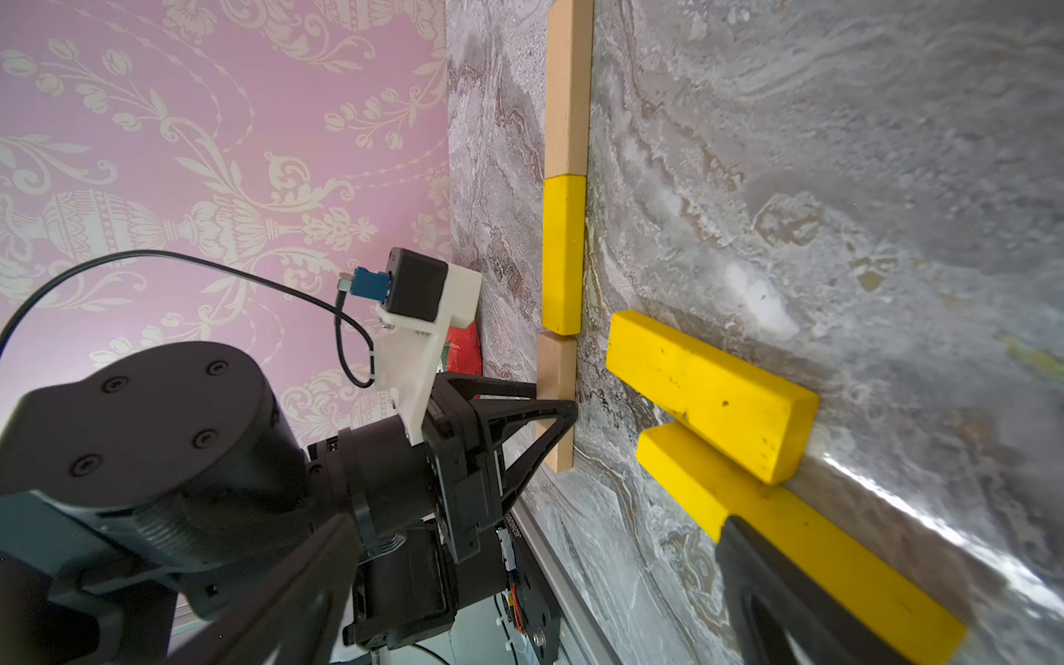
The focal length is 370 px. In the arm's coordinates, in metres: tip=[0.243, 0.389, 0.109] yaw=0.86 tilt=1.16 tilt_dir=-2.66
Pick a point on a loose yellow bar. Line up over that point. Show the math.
Loose yellow bar: pixel (834, 553)
Spot straight below the gripper: (745, 472)
Offset right in the image ≈ 0.026 m
Offset up in the image ≈ -0.012 m
Image right, in the arm's axes = (cos(yaw), sin(yaw)) = (cos(0.86), sin(0.86)) = (0.652, 0.758)
Image up, in the arm's axes = (-sin(yaw), cos(yaw)) = (-0.758, 0.652)
Move = offset right × image right + offset up × image up = 0.026 × (0.652, 0.758) + (-0.012) × (-0.758, 0.652) = (0.026, 0.012) m
Target = tip + move = (0.243, 0.389) + (0.026, 0.012) = (0.269, 0.401) m
Distance to move = √(0.026² + 0.012²) = 0.029 m
Already lined up (within 0.02 m)? 0.029 ≥ 0.02, so no
